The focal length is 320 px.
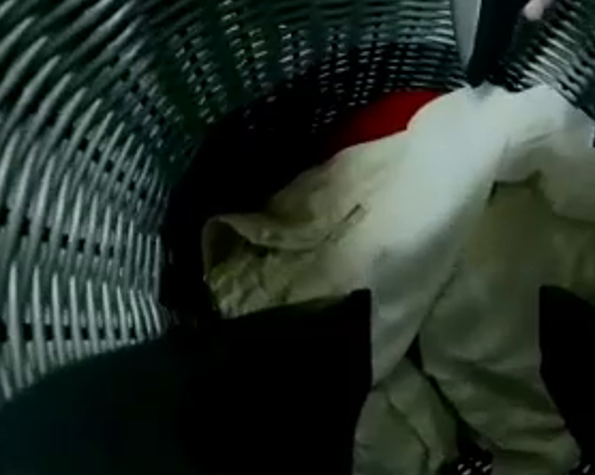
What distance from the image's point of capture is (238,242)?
25.2 centimetres

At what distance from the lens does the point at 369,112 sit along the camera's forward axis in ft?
0.878

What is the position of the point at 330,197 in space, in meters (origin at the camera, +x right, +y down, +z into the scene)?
(0.023, -0.028, 0.238)

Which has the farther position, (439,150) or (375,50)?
(375,50)

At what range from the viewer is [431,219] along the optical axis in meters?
0.188

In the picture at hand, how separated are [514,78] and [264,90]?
0.204 m

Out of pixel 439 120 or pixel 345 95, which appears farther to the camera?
pixel 345 95

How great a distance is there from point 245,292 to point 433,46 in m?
0.244

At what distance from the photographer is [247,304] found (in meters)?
0.235

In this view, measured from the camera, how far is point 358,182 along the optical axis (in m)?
0.232

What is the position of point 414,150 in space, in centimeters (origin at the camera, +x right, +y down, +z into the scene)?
(7.7, -5.8, 20.7)

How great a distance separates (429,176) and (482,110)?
0.061m

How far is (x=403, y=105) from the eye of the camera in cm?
25.6

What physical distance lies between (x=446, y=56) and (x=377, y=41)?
6.9 cm

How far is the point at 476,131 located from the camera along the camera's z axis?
17.9cm

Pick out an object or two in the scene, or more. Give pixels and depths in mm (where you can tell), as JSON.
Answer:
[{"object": "crumpled garment", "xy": [482, 225]}, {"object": "laundry basket", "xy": [22, 11]}, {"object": "red garment", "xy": [386, 120], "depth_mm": 258}]

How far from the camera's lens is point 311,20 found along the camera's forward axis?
0.621 ft
